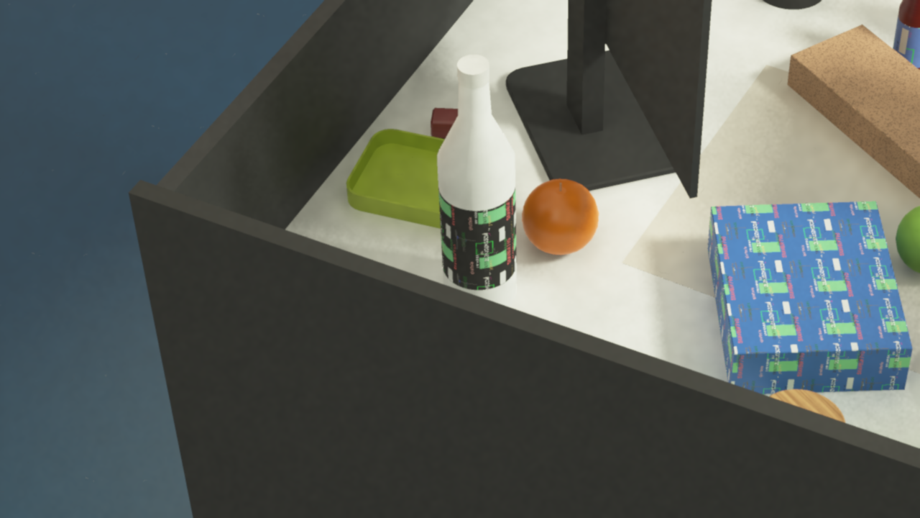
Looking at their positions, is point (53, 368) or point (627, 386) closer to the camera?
point (627, 386)

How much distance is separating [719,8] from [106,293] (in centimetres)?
130.9

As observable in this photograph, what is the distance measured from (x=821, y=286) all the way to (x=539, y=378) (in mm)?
371

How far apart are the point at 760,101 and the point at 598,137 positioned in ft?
0.662

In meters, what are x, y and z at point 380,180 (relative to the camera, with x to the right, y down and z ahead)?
(-0.088, -0.087, 2.169)

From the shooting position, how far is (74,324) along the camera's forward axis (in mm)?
3209

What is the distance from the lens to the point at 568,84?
7.254 ft

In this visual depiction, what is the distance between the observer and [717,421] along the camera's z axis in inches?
65.19

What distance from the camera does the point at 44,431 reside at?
3.045 meters

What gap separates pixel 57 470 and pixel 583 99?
1.217 meters

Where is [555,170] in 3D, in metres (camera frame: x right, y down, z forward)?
(0.105, -0.097, 2.161)

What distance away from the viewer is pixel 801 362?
190.1 centimetres

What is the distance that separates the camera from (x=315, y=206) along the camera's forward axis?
2.146m

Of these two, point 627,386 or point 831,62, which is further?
point 831,62

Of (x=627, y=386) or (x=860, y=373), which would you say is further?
(x=860, y=373)

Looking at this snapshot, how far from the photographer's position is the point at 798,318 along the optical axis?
1921 mm

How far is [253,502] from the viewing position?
2098 mm
